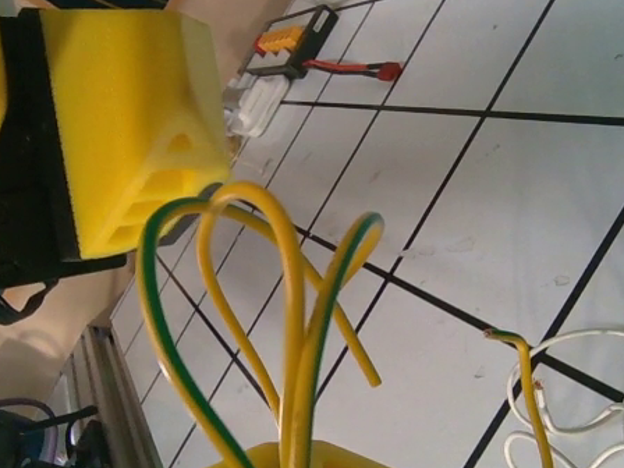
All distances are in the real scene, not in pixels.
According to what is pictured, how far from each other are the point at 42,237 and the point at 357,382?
0.593 feet

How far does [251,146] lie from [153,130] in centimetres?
45.2

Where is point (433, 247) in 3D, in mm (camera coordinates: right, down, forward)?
(61, 7, 281)

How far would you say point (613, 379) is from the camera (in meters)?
0.186

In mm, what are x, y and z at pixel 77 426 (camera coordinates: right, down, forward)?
(-244, 200, 545)

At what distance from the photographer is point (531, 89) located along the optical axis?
0.928 feet

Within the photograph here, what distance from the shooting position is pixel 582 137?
0.802ft

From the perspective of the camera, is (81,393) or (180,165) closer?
(180,165)

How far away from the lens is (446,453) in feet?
0.717

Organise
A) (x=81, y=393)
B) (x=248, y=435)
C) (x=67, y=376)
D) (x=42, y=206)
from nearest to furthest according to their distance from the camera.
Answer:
(x=42, y=206)
(x=248, y=435)
(x=81, y=393)
(x=67, y=376)

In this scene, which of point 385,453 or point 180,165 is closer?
point 180,165

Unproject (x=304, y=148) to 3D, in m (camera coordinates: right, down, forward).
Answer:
(-0.007, -0.068, 0.448)

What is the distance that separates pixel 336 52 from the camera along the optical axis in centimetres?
48.7

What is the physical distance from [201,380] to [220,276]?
0.309 ft

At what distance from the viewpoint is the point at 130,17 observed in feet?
0.311

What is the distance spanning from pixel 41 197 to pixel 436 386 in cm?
17.7

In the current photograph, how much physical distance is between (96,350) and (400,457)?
50.0 centimetres

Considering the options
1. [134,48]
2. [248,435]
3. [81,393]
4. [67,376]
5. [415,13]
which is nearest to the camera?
[134,48]

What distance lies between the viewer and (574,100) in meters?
0.258

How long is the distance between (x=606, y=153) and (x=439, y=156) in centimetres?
9.5

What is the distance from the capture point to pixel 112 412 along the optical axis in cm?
49.9

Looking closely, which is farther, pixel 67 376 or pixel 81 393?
pixel 67 376

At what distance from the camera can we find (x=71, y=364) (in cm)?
67.7
